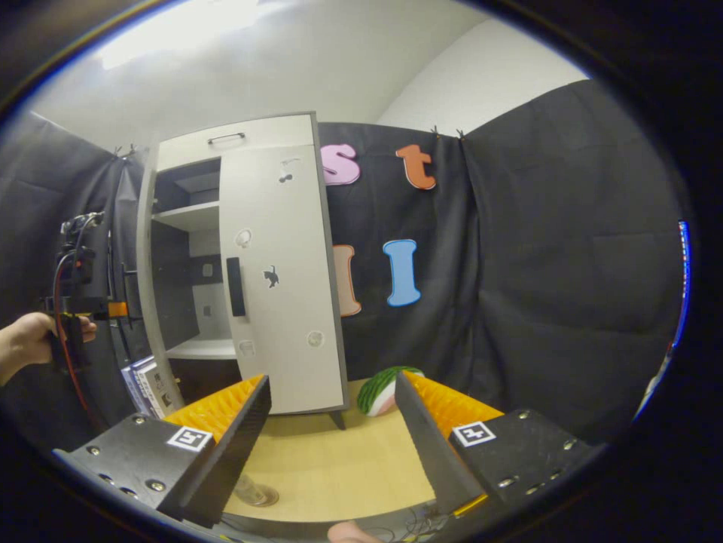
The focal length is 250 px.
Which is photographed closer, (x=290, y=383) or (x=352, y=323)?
(x=290, y=383)

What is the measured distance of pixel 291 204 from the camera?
1.819ft

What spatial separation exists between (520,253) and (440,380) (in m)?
0.801

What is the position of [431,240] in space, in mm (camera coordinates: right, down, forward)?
(324, -162, 1072)

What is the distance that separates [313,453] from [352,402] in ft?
1.027

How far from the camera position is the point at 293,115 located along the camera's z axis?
1.913 ft

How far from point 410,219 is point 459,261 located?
1.056 ft

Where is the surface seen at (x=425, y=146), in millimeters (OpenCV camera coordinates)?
(364, -753, 1107)

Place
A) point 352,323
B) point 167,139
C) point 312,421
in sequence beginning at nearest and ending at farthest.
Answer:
point 167,139
point 312,421
point 352,323

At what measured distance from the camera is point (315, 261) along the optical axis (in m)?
0.564

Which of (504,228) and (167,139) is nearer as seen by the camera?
(167,139)

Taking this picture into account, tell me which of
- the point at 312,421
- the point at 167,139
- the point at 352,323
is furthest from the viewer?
the point at 352,323

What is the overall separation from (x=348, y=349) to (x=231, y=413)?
36.55 inches

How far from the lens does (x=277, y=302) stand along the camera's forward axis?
1.782 feet

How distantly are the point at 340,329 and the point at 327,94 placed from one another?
259.5cm

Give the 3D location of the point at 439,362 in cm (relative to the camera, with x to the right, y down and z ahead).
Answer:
(40.1, 50.3, 108.1)

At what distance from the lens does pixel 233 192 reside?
525mm

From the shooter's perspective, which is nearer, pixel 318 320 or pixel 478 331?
pixel 318 320

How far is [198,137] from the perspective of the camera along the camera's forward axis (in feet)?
1.623

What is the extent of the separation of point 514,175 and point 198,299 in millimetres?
1454

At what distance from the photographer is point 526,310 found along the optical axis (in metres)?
0.871

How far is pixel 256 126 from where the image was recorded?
55.0cm

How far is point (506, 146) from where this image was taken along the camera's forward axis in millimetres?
893
